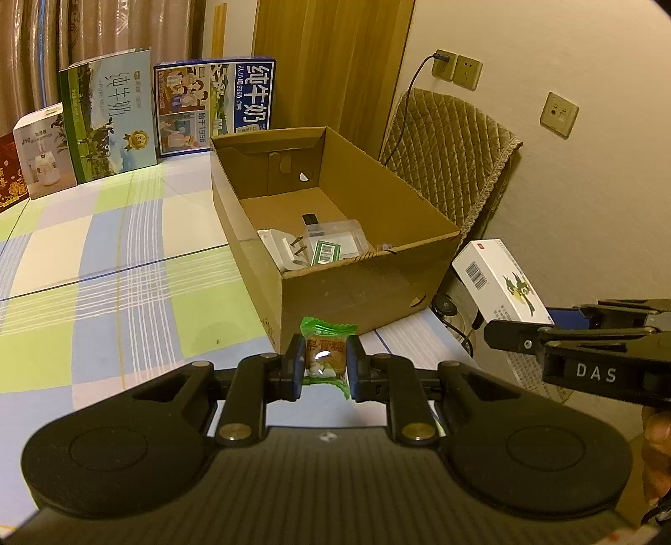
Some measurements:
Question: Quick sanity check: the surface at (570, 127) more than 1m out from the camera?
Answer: no

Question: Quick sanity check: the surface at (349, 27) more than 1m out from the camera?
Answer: no

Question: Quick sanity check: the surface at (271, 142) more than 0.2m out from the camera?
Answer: yes

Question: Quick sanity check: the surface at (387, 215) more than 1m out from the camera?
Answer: no

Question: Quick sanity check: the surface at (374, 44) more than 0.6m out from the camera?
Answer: yes

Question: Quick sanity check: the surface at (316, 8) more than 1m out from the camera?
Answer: no

